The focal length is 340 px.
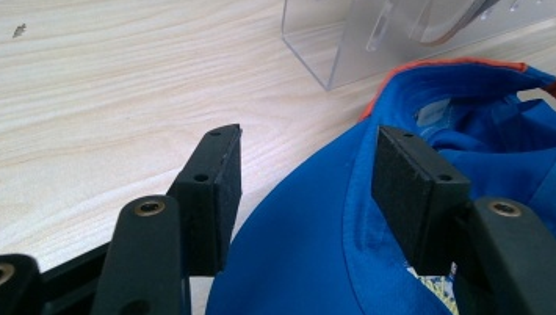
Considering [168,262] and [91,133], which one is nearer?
[168,262]

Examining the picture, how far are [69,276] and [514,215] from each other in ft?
0.29

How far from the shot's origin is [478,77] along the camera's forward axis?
188mm

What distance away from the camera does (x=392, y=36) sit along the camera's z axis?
221 millimetres

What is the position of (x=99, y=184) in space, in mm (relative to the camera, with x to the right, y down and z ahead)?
(-91, 14, 174)

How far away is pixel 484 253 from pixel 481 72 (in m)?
0.16

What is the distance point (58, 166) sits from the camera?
0.18 m

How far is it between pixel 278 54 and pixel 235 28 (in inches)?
1.67

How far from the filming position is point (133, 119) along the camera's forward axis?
0.20 metres

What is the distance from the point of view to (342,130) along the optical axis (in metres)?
0.22

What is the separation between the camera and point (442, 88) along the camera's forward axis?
197 mm

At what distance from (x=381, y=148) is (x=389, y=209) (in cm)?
1.9

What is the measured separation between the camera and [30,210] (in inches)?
6.38

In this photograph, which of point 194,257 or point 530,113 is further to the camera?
point 530,113

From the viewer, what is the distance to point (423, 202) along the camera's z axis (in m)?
0.08

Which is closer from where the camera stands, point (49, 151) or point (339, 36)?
point (49, 151)

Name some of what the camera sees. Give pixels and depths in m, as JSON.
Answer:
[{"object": "blue cap", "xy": [331, 278], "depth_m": 0.130}]

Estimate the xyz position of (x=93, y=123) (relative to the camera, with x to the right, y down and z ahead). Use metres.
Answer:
(-0.107, -0.020, 0.197)
